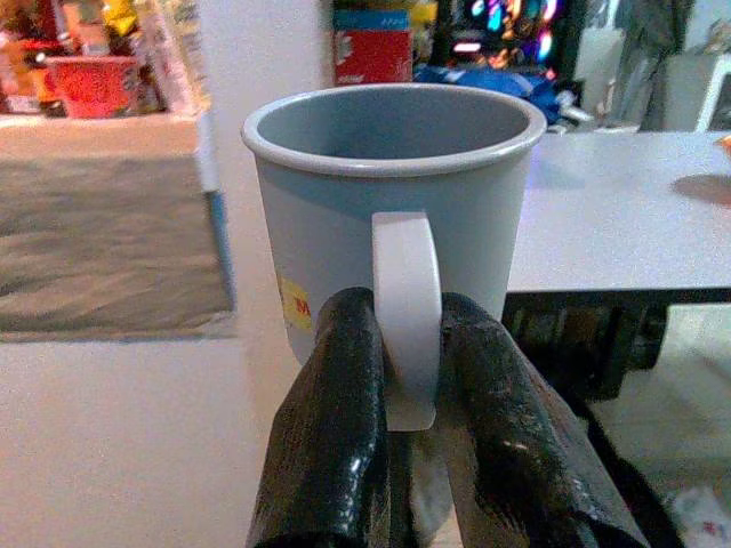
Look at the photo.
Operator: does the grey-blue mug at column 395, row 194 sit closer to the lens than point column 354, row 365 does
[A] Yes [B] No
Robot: B
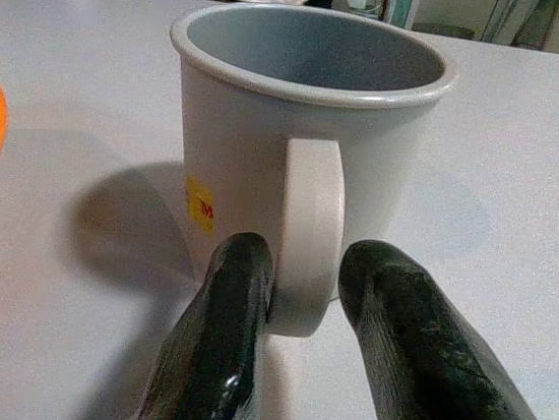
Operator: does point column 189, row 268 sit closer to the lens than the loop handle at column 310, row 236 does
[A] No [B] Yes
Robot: A
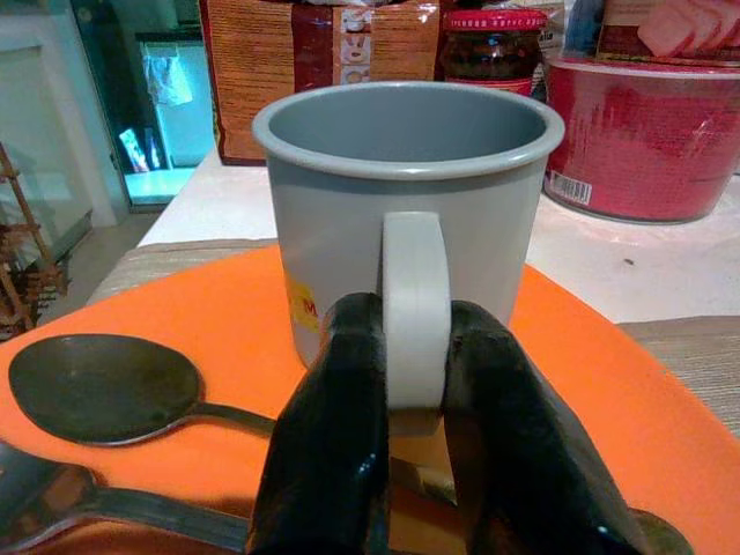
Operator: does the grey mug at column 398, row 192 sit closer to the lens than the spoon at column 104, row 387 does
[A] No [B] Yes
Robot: B
